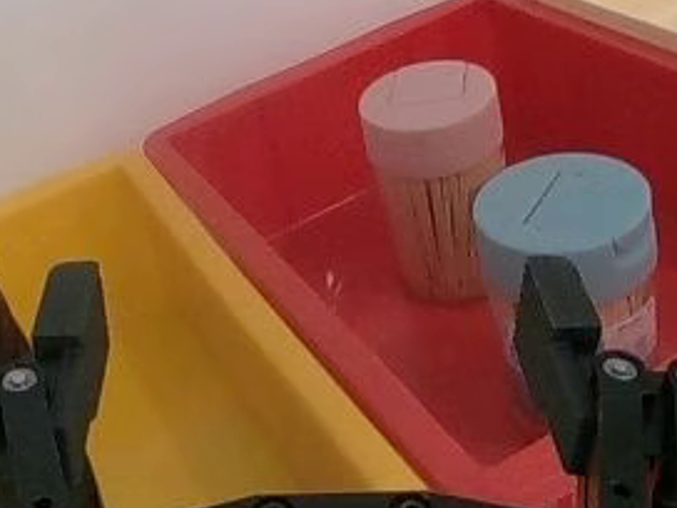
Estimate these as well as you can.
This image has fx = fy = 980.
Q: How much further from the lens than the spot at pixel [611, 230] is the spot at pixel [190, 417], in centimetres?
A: About 10.5 centimetres.
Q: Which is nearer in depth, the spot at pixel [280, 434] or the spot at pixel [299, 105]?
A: The spot at pixel [280, 434].
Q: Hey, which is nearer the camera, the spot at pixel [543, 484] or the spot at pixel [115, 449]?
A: The spot at pixel [543, 484].
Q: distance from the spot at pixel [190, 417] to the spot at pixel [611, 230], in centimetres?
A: About 18.2 centimetres.
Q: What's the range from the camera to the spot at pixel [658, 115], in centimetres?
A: About 38.8 centimetres.
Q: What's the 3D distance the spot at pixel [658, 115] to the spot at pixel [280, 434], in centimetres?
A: About 19.4 centimetres.
